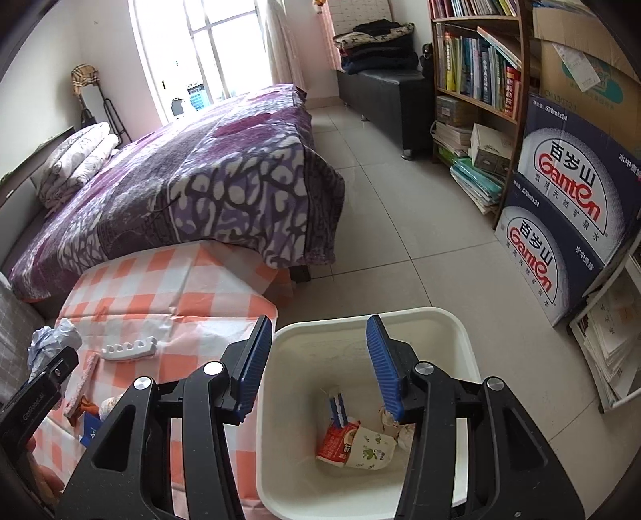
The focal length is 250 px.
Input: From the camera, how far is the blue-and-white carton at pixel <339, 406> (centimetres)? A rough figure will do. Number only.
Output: 39
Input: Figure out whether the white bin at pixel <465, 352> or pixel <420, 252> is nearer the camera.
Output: white bin at pixel <465, 352>
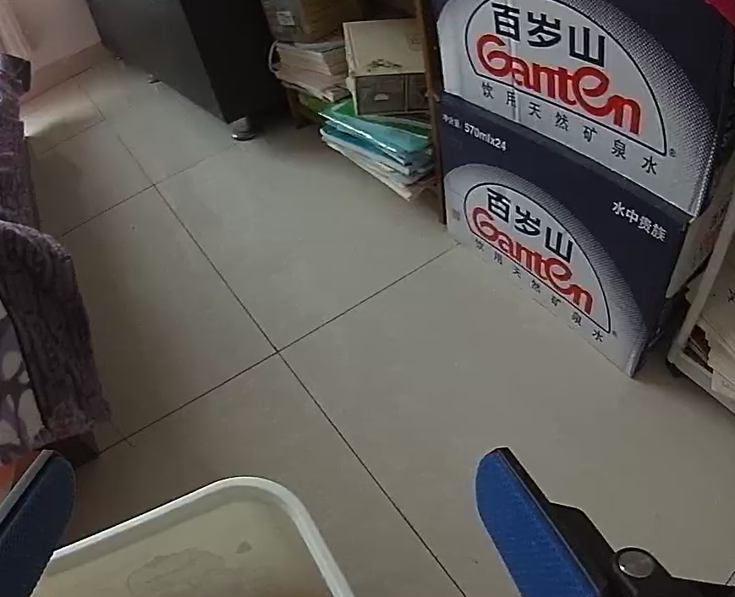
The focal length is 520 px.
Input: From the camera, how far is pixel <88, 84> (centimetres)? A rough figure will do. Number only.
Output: 174
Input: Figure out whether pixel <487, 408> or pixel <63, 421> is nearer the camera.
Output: pixel <63, 421>
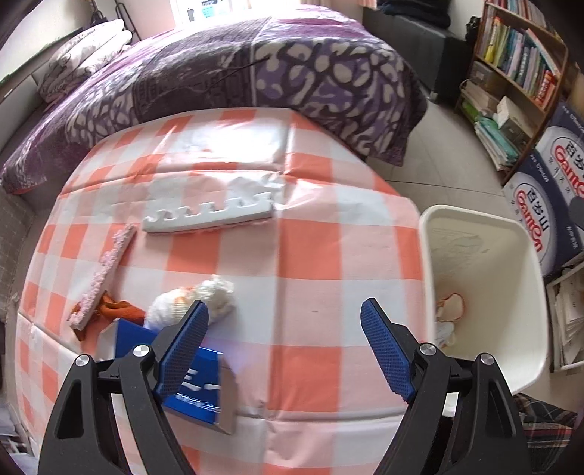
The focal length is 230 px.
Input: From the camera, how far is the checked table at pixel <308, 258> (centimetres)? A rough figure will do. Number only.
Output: 20
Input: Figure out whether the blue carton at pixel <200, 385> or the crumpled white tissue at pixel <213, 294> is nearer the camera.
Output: blue carton
